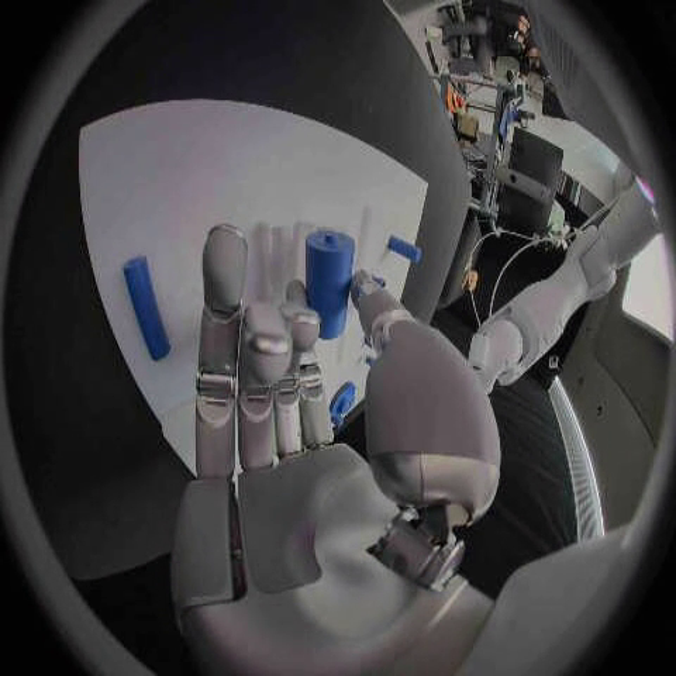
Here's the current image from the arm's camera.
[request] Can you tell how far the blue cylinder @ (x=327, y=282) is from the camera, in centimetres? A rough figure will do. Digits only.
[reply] 12
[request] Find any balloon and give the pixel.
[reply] No balloon in this image.
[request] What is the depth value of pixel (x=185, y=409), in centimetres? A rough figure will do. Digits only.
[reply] 13
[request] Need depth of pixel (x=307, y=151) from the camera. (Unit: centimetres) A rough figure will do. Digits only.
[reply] 11
